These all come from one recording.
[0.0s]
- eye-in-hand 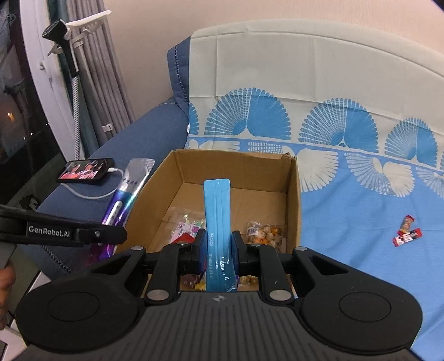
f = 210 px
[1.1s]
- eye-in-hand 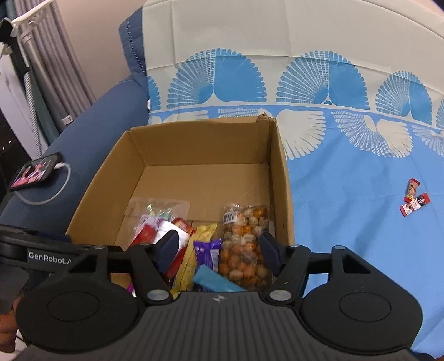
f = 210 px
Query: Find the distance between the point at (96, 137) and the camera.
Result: ~39.3 cm
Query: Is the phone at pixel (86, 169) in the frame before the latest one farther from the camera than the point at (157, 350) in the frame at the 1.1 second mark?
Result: yes
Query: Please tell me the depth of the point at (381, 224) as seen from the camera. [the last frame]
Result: ~28.3 cm
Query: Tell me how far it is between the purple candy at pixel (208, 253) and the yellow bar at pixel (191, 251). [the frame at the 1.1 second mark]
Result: ~2.5 cm
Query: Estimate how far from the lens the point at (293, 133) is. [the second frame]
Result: ~46.3 cm
